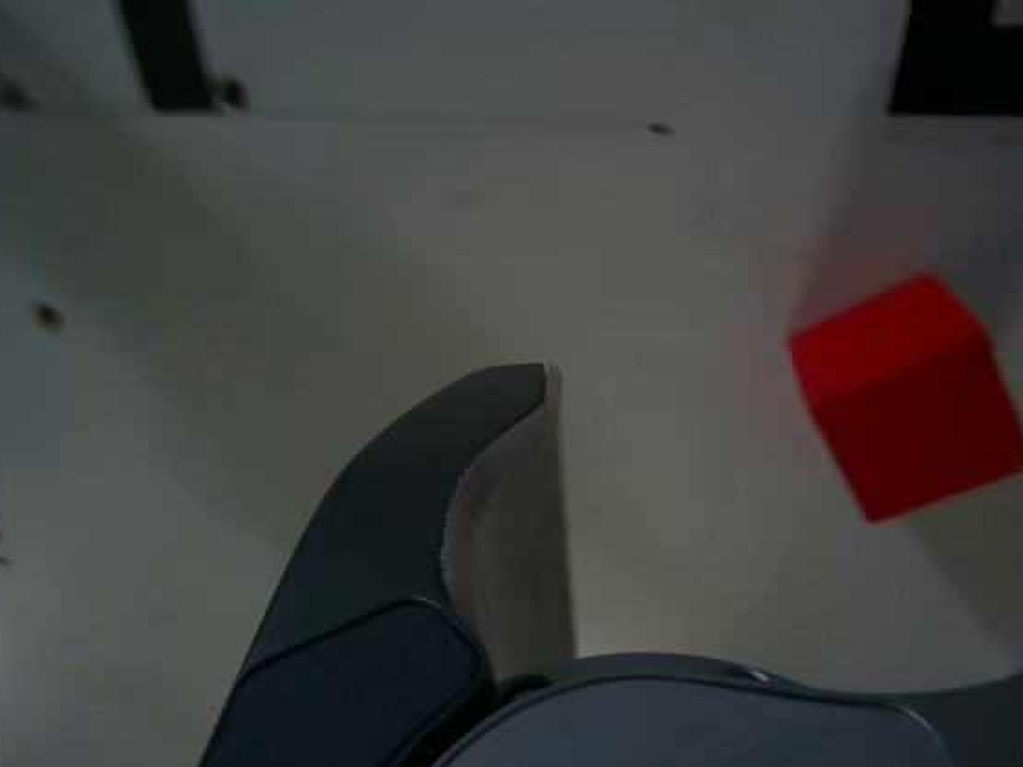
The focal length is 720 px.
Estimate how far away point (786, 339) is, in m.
0.201
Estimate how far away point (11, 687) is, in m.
0.354
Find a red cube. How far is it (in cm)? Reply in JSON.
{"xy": [897, 374], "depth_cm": 16.3}
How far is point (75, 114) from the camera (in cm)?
19.5
